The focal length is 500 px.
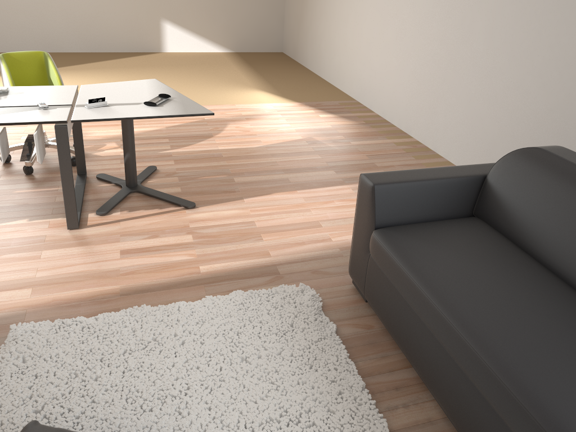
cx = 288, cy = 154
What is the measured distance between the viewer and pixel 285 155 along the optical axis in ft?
14.1

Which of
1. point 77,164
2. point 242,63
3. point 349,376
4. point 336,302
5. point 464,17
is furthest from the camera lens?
point 242,63

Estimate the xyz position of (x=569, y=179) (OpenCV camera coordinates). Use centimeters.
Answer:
(119, 11, 210)

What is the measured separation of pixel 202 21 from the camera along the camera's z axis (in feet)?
27.3

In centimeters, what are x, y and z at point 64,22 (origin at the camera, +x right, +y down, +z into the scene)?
(-348, -207, 772)

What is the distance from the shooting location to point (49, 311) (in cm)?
233

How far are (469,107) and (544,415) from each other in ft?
9.97

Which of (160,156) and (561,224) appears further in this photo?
(160,156)

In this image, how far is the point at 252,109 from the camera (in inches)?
218

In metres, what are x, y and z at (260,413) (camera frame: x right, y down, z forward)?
(-0.10, 0.96, 1.83)

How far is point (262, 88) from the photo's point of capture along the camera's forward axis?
6.45 metres

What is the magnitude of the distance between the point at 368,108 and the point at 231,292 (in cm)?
374

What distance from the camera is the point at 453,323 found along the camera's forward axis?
5.65 ft

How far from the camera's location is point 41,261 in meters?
2.69

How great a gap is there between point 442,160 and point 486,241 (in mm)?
2291

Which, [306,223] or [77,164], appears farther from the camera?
[77,164]

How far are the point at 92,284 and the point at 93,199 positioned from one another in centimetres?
97

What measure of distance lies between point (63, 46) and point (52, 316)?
21.5ft

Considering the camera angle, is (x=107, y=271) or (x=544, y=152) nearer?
(x=544, y=152)

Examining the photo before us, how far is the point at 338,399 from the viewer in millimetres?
1911

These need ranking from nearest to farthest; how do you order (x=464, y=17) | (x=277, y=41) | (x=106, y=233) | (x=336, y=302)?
1. (x=336, y=302)
2. (x=106, y=233)
3. (x=464, y=17)
4. (x=277, y=41)

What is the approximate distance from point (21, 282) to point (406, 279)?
1911 mm

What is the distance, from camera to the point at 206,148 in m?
4.36
